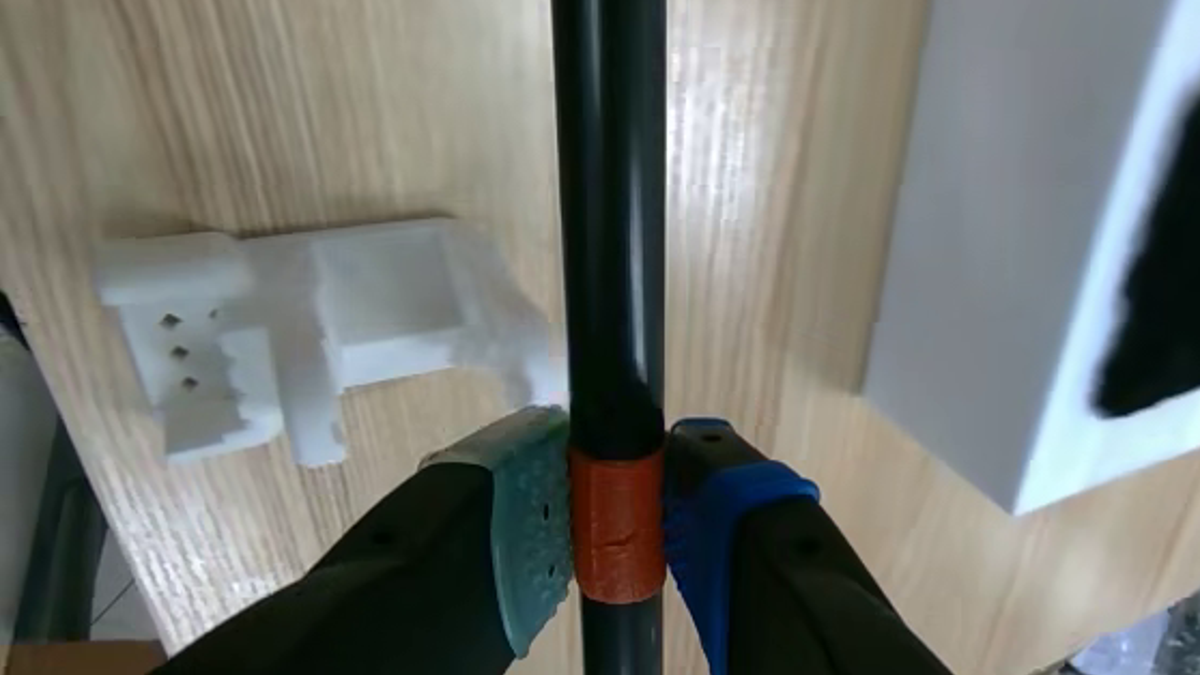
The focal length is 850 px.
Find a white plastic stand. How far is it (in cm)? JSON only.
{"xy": [323, 329], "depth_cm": 17.8}
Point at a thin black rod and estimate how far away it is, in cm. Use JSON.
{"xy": [609, 168], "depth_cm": 8.9}
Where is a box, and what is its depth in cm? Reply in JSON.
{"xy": [1011, 235], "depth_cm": 22.8}
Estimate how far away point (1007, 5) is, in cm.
21.2
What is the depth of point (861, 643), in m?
0.071
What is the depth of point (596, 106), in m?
0.086
